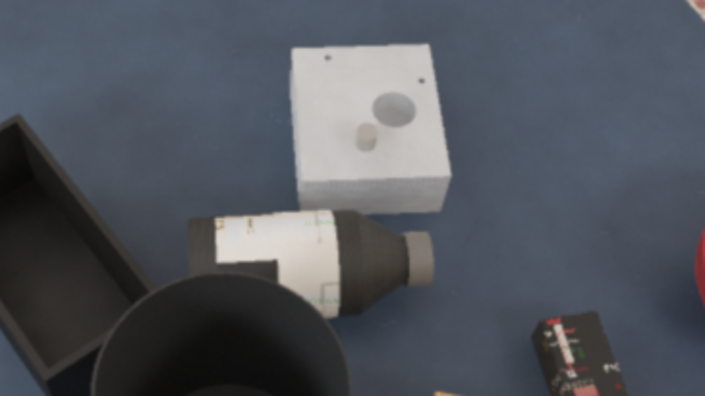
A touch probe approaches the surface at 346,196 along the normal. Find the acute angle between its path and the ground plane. 0°.
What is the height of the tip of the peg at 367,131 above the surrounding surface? 1.2 cm.
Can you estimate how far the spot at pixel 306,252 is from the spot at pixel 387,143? 9.8 cm.
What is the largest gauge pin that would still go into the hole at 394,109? 2.6 cm.
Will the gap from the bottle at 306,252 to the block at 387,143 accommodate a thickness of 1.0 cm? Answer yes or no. Yes.
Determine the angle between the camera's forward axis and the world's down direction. 33°.
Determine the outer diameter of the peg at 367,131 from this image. 1.2 cm.
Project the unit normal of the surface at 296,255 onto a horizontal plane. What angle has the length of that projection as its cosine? 72°.
